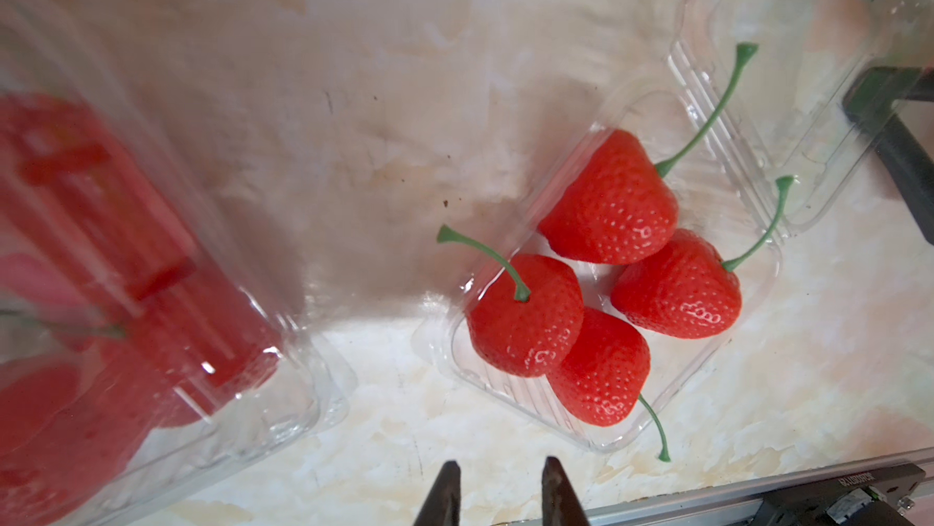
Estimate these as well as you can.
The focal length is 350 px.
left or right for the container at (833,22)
Looks like right.
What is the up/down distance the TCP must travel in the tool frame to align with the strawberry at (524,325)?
Estimate: 2.3cm up.
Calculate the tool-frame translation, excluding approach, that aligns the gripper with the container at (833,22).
It's 12.6cm to the right and 10.8cm up.
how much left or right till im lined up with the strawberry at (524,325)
0.9cm to the right, approximately.
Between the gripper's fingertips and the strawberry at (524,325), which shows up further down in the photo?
In the photo, the gripper's fingertips appear further down.
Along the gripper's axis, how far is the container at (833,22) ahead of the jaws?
About 9.4cm.
